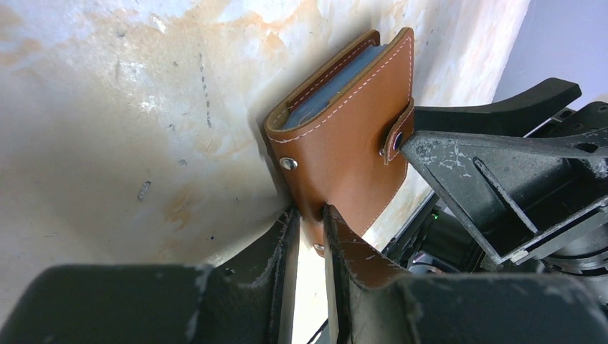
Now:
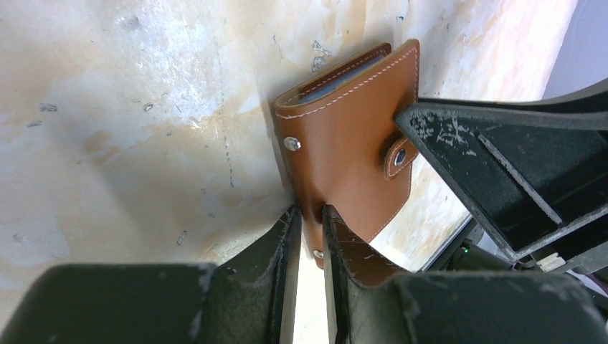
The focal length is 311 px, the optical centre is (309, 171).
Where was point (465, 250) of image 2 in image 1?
[435, 216]
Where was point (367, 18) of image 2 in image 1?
out of view
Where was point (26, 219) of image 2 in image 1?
out of view
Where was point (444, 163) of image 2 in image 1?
moved
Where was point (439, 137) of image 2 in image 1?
moved
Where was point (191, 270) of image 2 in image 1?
on the gripper
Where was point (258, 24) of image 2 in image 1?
out of view
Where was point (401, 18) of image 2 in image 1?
out of view
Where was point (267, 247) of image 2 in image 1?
on the gripper
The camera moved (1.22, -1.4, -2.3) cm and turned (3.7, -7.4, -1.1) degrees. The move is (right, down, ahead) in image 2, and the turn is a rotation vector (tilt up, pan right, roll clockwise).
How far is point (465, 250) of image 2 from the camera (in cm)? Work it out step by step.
Match in image 1: (435, 216)
Lens distortion: small
With the camera's turn undone = (435, 216) rotated by (-3.7, 7.4, 1.1) degrees = (485, 243)
Disparity in x = 485 - 465 = 20 px
Pixels from centre = 485 - 309 = 176 px
Depth = (focal length * move right - pixels from centre * move ahead) / disparity = (311 * 1.22 - 176 * (-2.3)) / 20 = (379.42 - (-404.8)) / 20 = 784.22 / 20 = 39.2 cm
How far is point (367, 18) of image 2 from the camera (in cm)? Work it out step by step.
Match in image 1: out of view, so can't triangulate
Depth by eye ~ 13.6 cm
